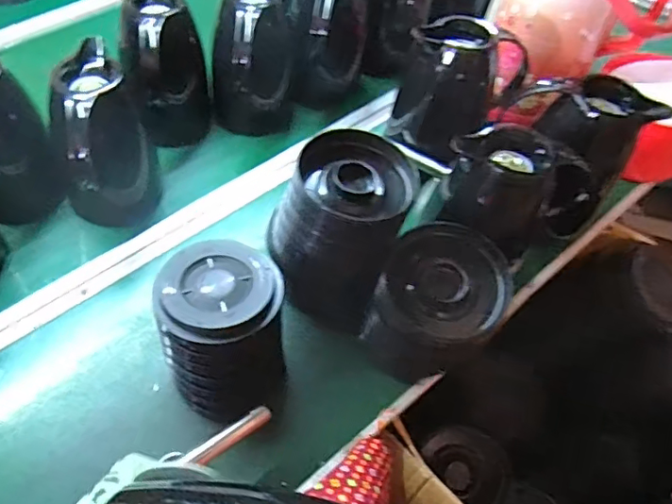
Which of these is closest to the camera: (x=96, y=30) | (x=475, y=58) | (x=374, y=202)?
(x=374, y=202)

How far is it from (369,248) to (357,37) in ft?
1.376

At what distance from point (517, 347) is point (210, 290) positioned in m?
0.483

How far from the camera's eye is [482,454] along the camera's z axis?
2.444 feet

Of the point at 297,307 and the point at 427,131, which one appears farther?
the point at 427,131

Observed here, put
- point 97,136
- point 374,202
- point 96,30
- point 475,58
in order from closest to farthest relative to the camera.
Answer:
point 374,202, point 97,136, point 475,58, point 96,30

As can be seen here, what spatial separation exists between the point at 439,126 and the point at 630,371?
1.360 ft

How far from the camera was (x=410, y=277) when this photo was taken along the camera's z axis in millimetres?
583

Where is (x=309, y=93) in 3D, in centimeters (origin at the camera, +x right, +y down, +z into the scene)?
(-4.5, -24.8, 86.0)

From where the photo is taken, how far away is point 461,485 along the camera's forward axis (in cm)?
73.9

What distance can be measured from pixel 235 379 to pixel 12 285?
31.6 centimetres

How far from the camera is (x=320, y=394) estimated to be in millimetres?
654

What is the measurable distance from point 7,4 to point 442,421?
42.29 inches

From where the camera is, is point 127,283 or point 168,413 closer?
point 168,413

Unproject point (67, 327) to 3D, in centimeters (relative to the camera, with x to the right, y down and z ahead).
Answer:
(-31.7, 8.9, 61.2)

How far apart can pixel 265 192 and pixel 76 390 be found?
36.1 cm

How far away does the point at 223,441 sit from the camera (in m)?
0.506

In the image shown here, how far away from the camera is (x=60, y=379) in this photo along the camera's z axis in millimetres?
574

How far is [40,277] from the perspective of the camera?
67.2 centimetres

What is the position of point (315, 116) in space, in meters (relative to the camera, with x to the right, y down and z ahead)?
(-0.036, -0.218, 0.887)

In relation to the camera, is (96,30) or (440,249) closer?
(440,249)

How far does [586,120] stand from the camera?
667 millimetres

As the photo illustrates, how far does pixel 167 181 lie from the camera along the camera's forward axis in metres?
0.767
